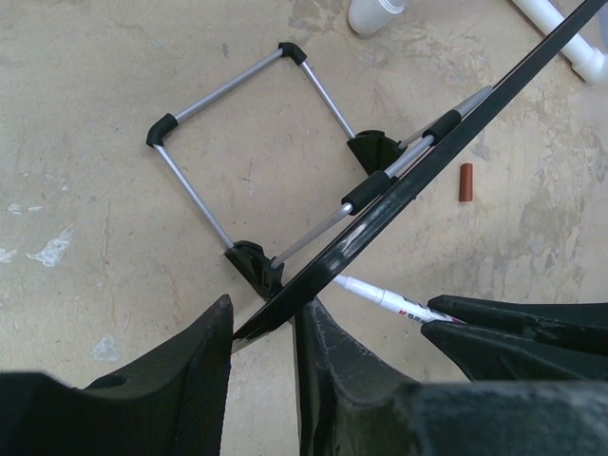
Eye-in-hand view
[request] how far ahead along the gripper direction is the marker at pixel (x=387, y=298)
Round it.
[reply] Roughly 4 centimeters.
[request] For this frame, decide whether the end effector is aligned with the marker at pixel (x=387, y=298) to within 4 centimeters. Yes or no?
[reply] No.
